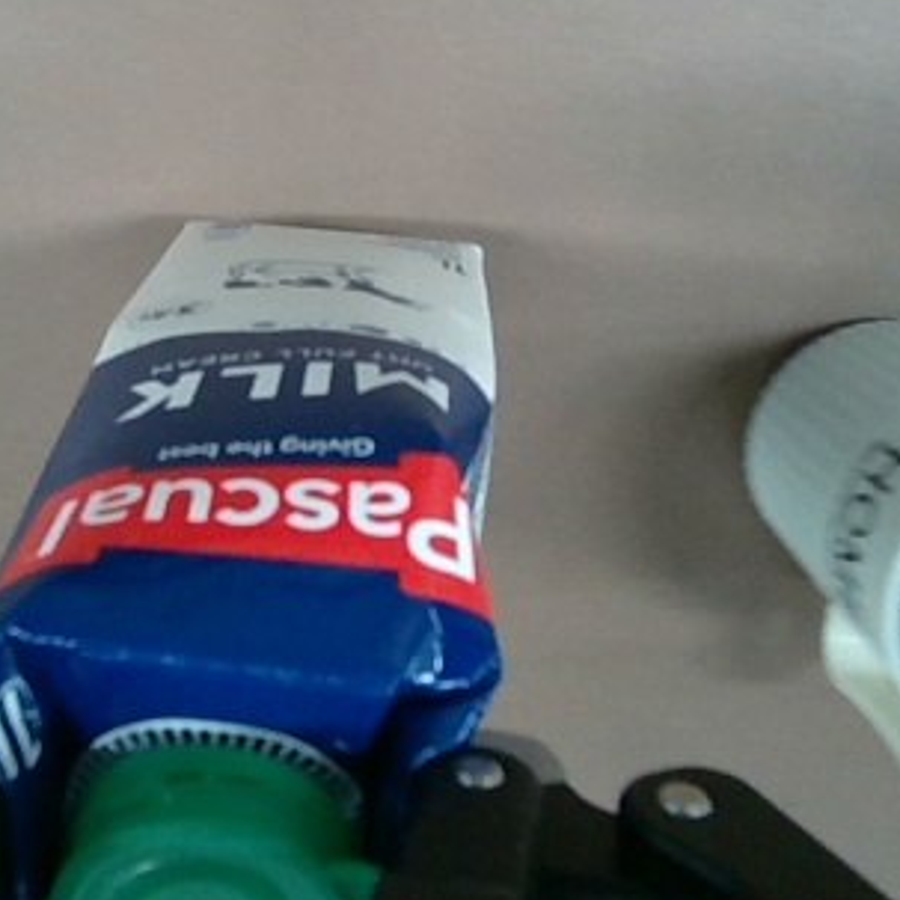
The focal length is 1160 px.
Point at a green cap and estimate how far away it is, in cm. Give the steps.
Pixel: (215, 871)
Edges: (66, 867), (372, 867)
Apparent size = 372 − 66 = 306 px
True size ≈ 3.0 cm
Distance from the camera = focal length × true size ÷ apparent size = 1160 × 3.0 ÷ 306 = 11.4 cm
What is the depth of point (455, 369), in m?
0.184
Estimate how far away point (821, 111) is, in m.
0.315
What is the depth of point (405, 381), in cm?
17.1
